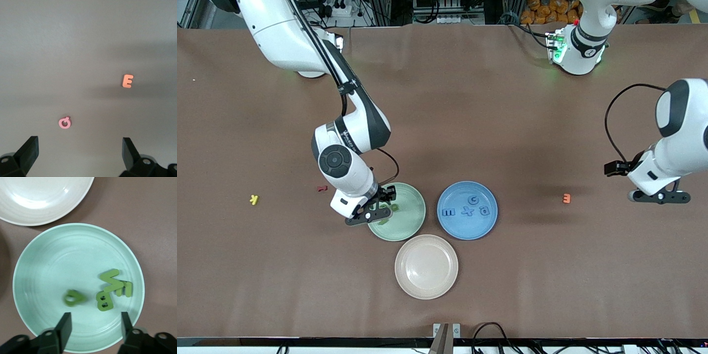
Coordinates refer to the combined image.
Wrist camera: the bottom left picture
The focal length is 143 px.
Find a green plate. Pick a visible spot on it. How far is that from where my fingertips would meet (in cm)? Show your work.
Where the fingertips would meet: at (96, 318), depth ≈ 16.4 cm
Green plate: at (60, 250), depth ≈ 22.9 cm
Ahead = object depth - fingertip depth = 22.9 - 16.4 = 6.5 cm
Right of the fingertips ≈ -6.1 cm
Down from the fingertips ≈ -8.4 cm
Straight-line distance = √(ahead² + right² + down²) = √(6.5² + (-6.1)² + (-8.4)²) = 12.2 cm
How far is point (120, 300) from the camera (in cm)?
23.1
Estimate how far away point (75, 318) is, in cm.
24.1
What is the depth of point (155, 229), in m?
0.223
